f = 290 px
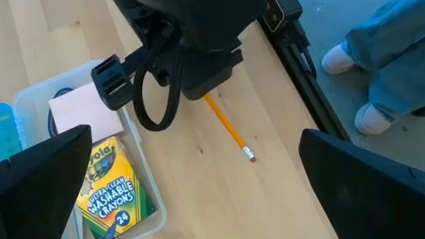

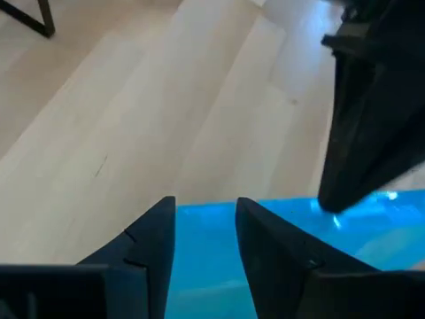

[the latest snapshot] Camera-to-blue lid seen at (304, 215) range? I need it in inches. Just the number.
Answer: 5.3
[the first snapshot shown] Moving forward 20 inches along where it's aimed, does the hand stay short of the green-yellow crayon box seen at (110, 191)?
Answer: No
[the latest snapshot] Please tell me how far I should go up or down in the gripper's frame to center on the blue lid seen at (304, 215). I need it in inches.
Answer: 0.6 down
